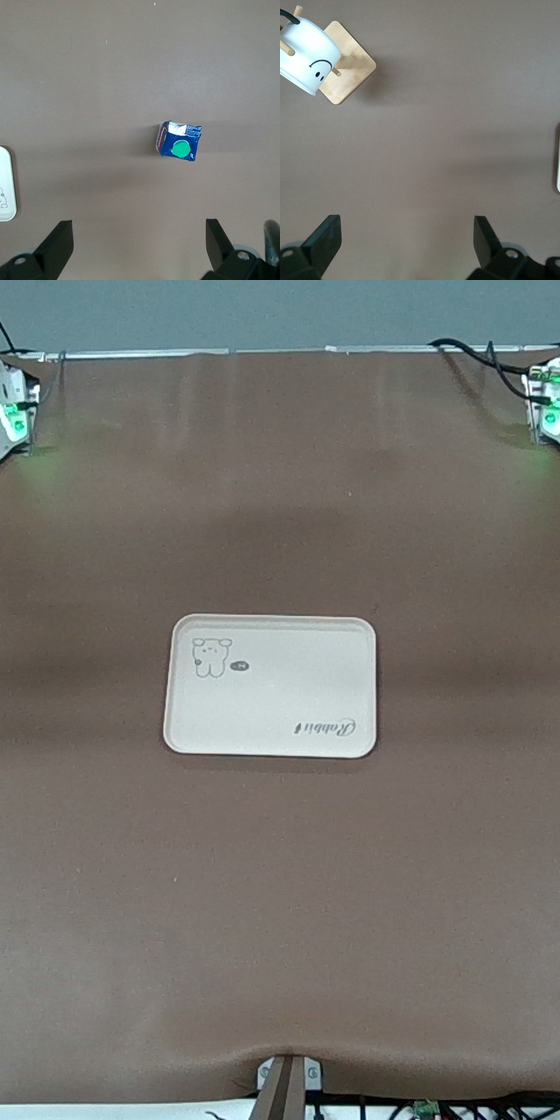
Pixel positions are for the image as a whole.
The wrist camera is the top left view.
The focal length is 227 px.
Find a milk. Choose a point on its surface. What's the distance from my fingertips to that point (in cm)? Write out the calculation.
Where the fingertips would meet: pixel (139, 223), depth ≈ 16.4 cm
Milk: pixel (180, 141), depth ≈ 42.3 cm
Ahead = object depth - fingertip depth = 42.3 - 16.4 = 25.9 cm
Right of the fingertips ≈ 5.9 cm
Down from the fingertips ≈ -5.9 cm
Straight-line distance = √(ahead² + right² + down²) = √(25.9² + 5.9² + (-5.9)²) = 27.2 cm
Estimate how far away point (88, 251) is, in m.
0.672
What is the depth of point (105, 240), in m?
0.667
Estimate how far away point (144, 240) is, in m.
0.668
